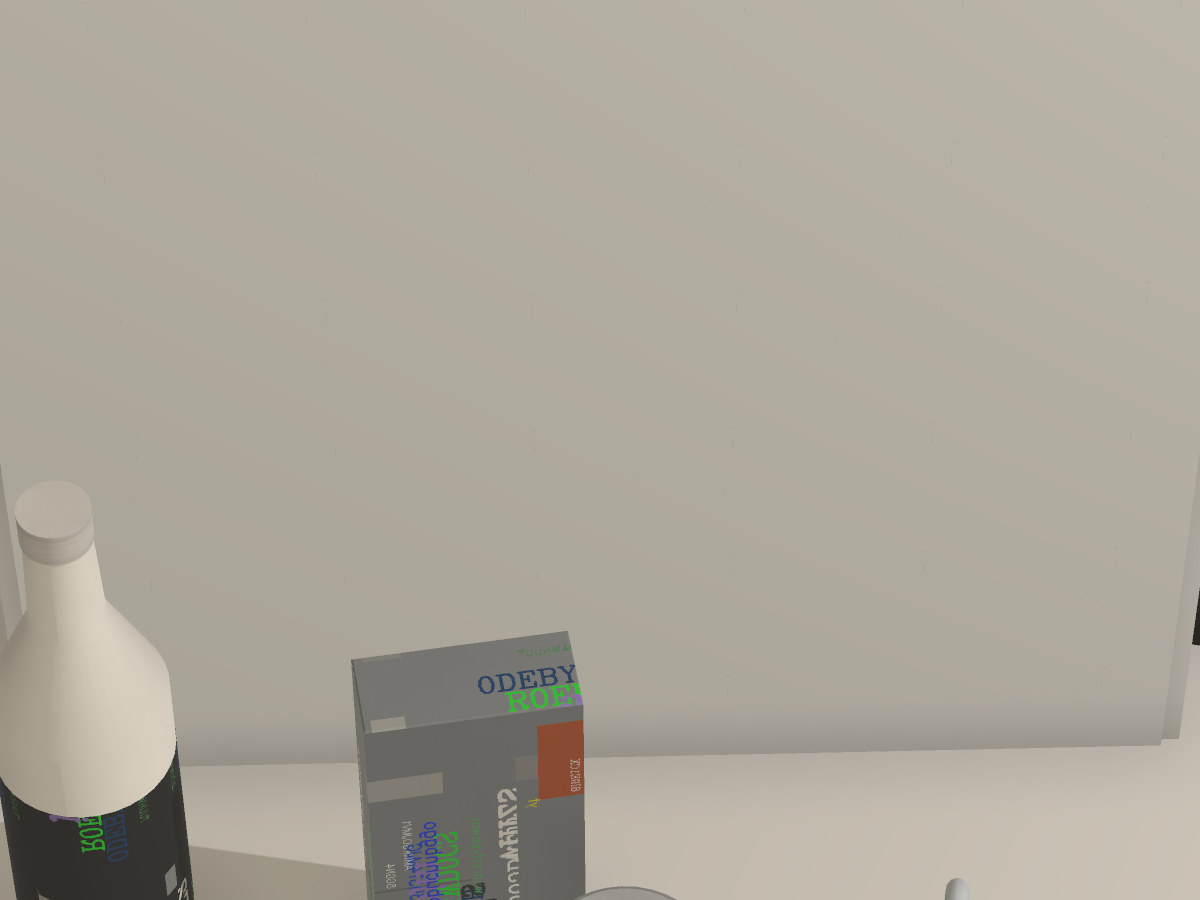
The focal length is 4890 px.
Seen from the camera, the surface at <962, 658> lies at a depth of 218 centimetres.
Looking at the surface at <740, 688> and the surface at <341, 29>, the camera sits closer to the surface at <341, 29>.
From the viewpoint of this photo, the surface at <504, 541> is 211 centimetres away.
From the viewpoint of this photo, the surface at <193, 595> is 213 centimetres away.
